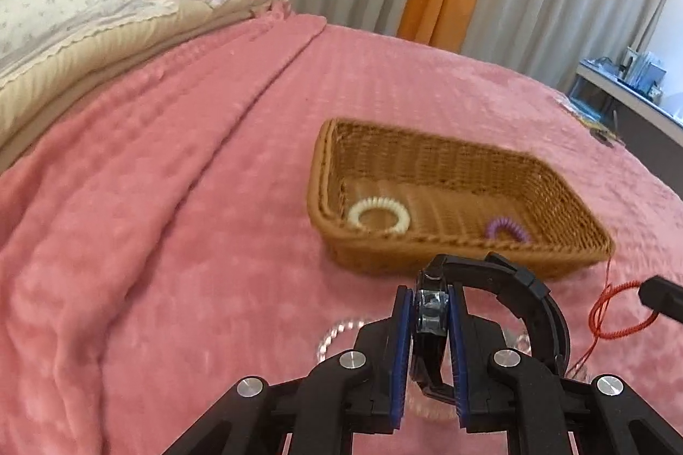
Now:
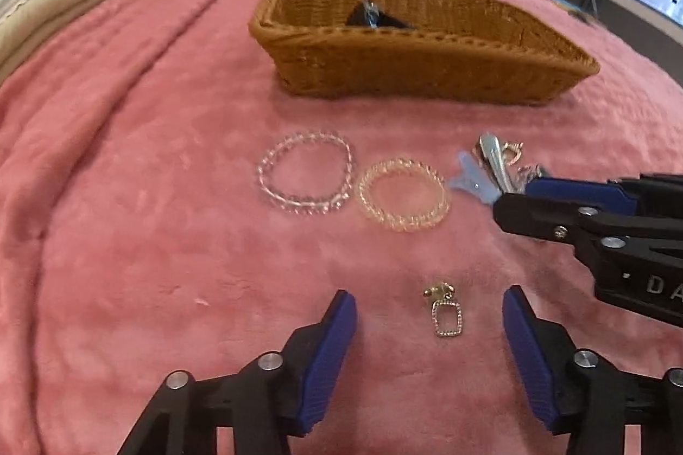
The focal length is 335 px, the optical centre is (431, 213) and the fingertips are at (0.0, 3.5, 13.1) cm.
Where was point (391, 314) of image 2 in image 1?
out of view
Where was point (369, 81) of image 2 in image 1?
[411, 265]
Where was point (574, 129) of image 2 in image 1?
[582, 305]
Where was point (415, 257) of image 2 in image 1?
[441, 442]
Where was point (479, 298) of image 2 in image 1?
out of view
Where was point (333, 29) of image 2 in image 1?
[389, 233]
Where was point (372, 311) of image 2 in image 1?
out of view
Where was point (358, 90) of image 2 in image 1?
[401, 272]
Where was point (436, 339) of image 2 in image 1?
out of view
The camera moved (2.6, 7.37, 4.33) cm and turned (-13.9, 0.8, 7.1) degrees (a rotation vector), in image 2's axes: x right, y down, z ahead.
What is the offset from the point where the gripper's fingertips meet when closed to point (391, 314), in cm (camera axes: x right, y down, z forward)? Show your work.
Same point in image 1: out of view, so can't triangulate
Estimated depth ~ 13.1 cm
Right of the camera ~ -1.6 cm
Down from the camera ~ 4.1 cm
Offset = (right, down, depth) - fingertips = (-1.6, 4.1, 13.1) - (0.0, 3.5, 13.1) = (-1.6, 0.6, 0.0) cm
Is that point where the fingertips would close? yes
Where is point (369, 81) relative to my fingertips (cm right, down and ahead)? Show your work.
Same point in image 1: (411, 265)
Lens distortion: too large to triangulate
Estimated depth ~ 22.0 cm
Right of the camera ~ -4.4 cm
Down from the camera ~ -9.3 cm
Offset = (right, down, depth) - fingertips = (-4.4, -9.3, 22.0) - (0.0, 3.5, 13.1) = (-4.4, -12.8, 8.9) cm
Is that point where the fingertips would close? no
